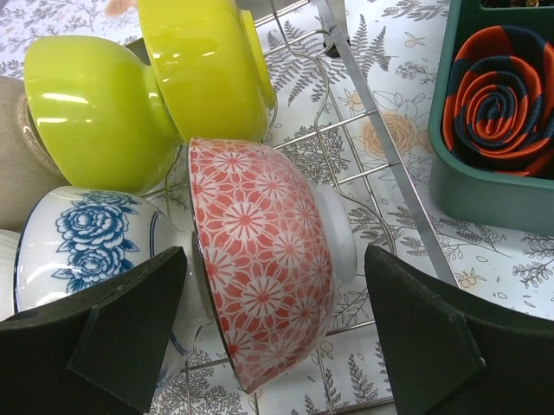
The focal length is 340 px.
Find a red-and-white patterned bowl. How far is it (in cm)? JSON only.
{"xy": [270, 257], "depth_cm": 11.9}
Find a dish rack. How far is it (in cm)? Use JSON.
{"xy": [331, 30], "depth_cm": 31.1}
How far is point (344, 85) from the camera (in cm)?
28.7
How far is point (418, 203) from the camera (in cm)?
23.5
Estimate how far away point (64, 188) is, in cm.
16.8
